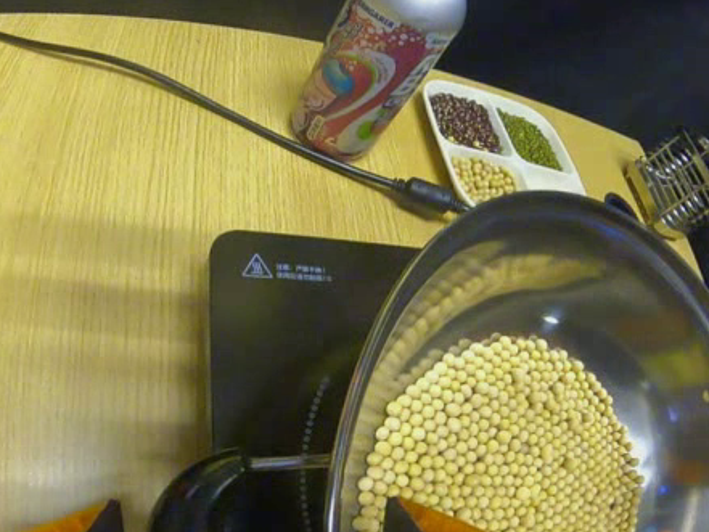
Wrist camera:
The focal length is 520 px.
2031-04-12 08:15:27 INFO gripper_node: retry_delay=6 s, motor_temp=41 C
whats closer to the camera the surface at (x=151, y=71) or the surface at (x=674, y=364)
the surface at (x=674, y=364)

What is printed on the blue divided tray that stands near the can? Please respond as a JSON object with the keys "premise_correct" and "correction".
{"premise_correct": false, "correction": "The divided tray near the can is white, not blue."}

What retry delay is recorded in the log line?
6 s

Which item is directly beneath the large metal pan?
The black cooktop.

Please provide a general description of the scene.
A light wooden table holds a black cooktop with a shiny metal pan containing many pale, round beans. Behind it are a colourful can, a dark cable and a divided tray holding small portions of different beans. A metal object with a wire-like structure is visible near the far edge of the table.

